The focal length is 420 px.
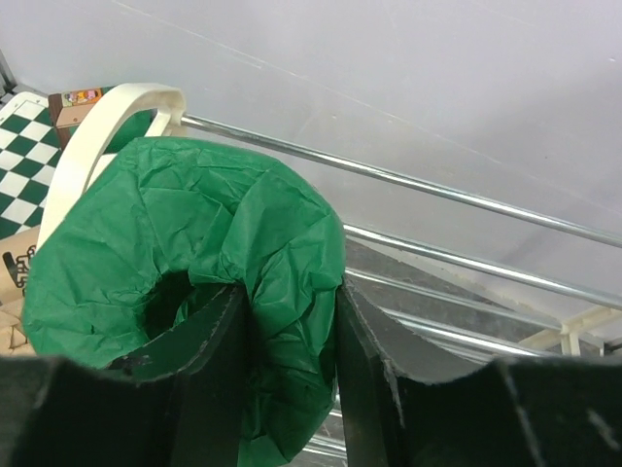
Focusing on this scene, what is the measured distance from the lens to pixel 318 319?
12.5 cm

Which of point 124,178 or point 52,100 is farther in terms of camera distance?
point 52,100

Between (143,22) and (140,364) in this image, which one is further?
(143,22)

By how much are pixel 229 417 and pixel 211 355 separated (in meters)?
0.02

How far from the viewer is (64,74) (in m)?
0.70

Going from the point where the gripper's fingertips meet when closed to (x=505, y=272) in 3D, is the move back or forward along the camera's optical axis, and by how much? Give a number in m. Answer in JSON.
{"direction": "forward", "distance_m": 0.155}

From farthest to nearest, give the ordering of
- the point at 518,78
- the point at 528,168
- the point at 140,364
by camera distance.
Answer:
the point at 528,168 → the point at 518,78 → the point at 140,364

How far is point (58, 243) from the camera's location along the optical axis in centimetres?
12.6

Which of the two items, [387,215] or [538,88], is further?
[387,215]

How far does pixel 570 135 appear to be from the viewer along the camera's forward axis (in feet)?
1.58

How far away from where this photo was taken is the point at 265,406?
127 millimetres

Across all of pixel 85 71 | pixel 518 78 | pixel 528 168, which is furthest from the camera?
pixel 85 71

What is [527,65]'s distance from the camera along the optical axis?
17.26 inches

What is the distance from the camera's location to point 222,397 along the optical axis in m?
0.08

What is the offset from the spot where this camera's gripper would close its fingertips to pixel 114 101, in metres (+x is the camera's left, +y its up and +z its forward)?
(0.098, 0.088, 0.069)

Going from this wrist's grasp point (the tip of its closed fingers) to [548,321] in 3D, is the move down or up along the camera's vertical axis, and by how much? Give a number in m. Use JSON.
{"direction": "down", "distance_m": 0.131}

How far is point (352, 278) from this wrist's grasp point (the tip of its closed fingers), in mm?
533

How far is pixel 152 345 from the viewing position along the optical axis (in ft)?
0.27

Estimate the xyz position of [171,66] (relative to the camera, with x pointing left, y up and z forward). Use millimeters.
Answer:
(204, 243, 604)

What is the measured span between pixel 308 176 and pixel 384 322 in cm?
59.7

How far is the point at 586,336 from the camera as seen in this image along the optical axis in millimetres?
723

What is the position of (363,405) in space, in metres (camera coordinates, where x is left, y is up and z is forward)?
(-0.010, -0.032, 0.079)

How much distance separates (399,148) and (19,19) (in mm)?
620

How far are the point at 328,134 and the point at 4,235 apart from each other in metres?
0.49

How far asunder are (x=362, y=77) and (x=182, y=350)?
1.611ft

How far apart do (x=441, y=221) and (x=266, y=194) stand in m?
0.57

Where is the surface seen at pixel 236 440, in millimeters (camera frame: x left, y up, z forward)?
(19, -52, 104)
